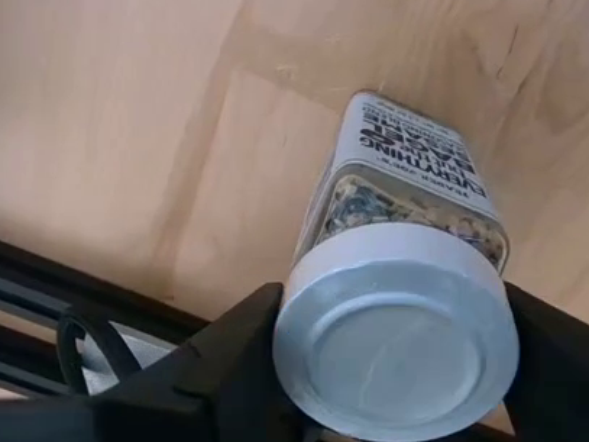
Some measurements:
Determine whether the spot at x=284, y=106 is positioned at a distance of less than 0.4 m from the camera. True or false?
True
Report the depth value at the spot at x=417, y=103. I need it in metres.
That's 0.164 m.
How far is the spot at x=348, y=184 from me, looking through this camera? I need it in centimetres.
The spot at x=348, y=184 sits about 10.4 cm away.
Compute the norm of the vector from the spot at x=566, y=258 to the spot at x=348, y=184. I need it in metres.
The distance is about 0.127 m.
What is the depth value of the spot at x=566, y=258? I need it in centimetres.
Close to 18.1 cm.
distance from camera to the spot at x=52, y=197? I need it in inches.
8.3 in or so.
